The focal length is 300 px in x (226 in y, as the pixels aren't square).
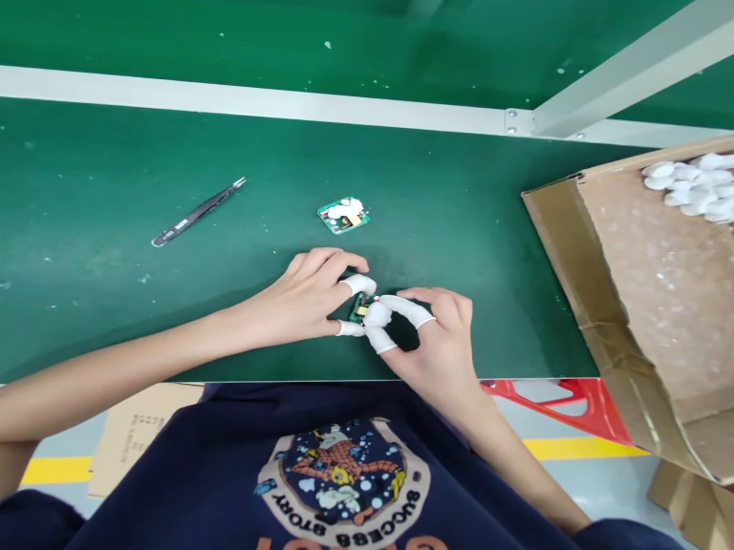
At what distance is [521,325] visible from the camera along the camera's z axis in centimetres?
36.5

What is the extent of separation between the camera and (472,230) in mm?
347

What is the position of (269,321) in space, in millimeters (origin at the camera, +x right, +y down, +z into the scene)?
(-82, 51, 240)

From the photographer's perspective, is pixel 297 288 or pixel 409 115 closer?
pixel 297 288

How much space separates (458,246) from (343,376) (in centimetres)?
21.9

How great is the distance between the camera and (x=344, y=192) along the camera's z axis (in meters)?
0.31

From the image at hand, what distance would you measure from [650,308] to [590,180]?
0.21 metres

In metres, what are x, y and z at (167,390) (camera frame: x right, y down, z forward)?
(-0.566, 0.435, 0.787)

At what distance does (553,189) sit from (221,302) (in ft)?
1.18

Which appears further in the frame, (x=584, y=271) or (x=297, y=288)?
(x=584, y=271)

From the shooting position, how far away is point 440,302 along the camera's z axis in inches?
10.77

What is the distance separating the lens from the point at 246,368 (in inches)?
11.06

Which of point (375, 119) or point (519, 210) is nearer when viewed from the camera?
point (375, 119)

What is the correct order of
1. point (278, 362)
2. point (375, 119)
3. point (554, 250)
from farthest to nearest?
point (554, 250)
point (375, 119)
point (278, 362)

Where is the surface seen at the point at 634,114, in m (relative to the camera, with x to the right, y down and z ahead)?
(0.614, -0.497, 0.786)

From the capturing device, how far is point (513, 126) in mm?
362

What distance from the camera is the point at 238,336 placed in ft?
0.77

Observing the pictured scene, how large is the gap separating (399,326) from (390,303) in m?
0.04

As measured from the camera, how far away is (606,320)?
0.34 meters

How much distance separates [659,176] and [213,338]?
534mm

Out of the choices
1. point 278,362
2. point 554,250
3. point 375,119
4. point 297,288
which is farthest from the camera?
point 554,250

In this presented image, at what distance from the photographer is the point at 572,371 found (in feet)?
1.25

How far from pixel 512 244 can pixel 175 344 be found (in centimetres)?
36.3
